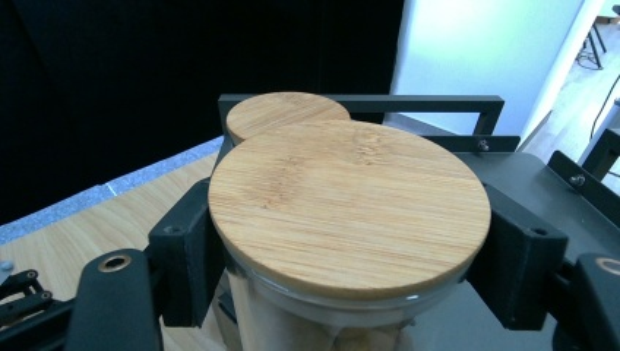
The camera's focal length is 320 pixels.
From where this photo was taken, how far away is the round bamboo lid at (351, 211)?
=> 69 millimetres
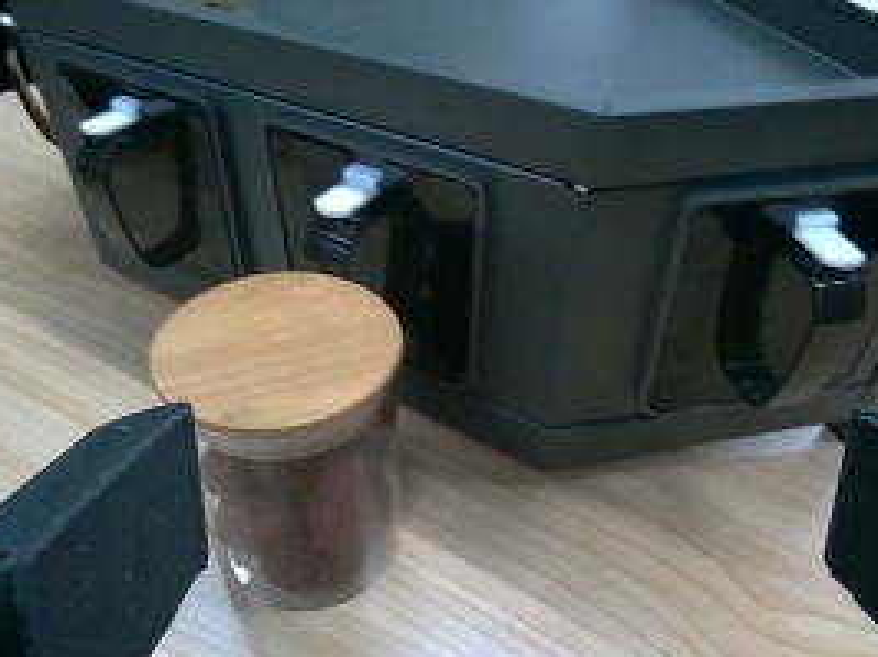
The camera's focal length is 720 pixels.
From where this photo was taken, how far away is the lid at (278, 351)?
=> 168 millimetres
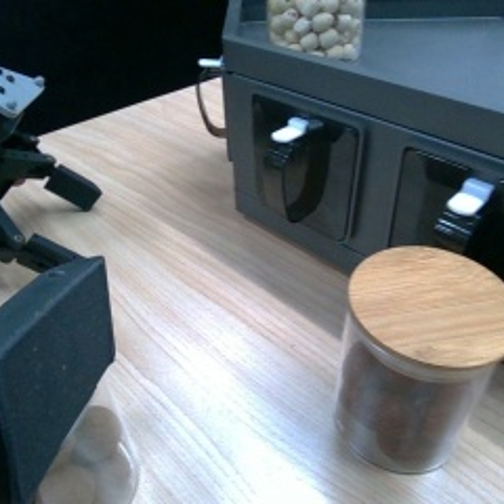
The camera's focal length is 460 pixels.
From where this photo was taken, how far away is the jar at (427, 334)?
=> 147 millimetres
